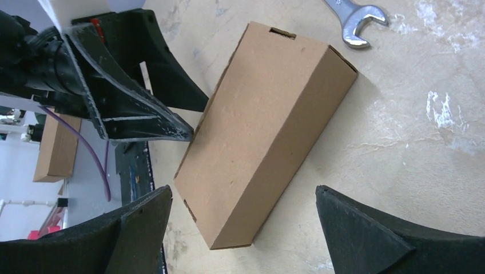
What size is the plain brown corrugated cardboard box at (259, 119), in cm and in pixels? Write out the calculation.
Actual size ≈ 17.8 cm
Edges: (197, 223), (309, 38)
Size in the image = √((309 - 197)² + (223 - 38)²) = 216 px
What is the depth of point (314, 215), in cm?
20.2
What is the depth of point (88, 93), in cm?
20.6
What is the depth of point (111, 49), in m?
0.219
